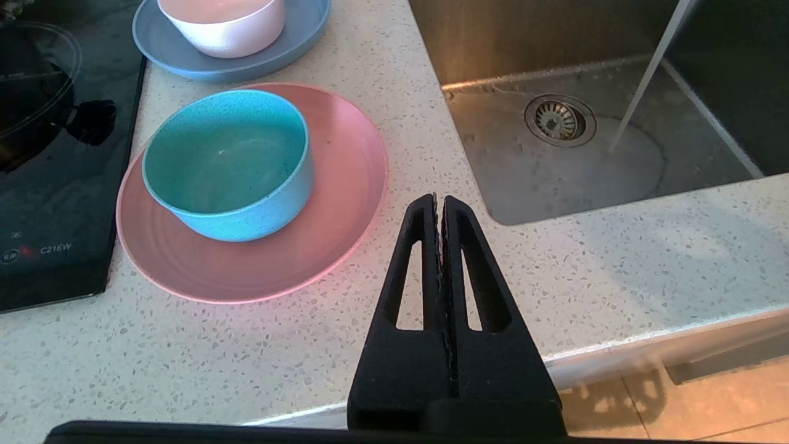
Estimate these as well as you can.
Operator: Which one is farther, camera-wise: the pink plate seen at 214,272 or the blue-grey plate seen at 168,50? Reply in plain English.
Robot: The blue-grey plate is farther.
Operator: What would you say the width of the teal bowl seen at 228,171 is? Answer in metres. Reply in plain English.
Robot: My estimate is 0.115 m.
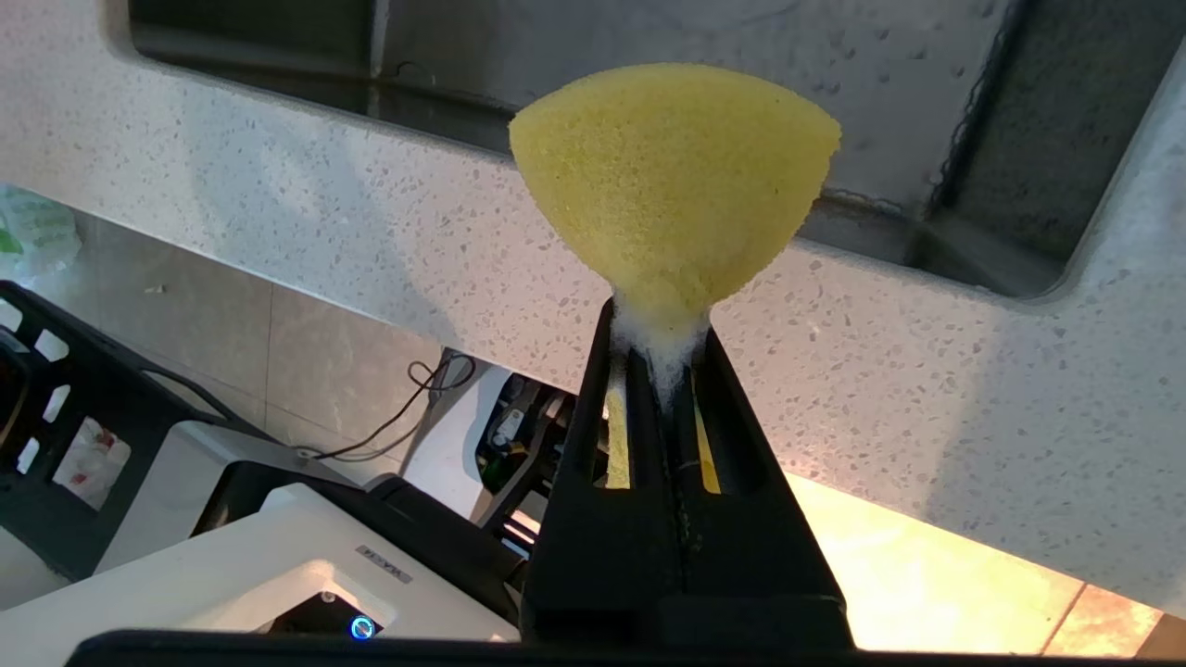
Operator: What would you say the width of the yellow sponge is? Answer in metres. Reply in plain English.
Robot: My estimate is 0.046 m.
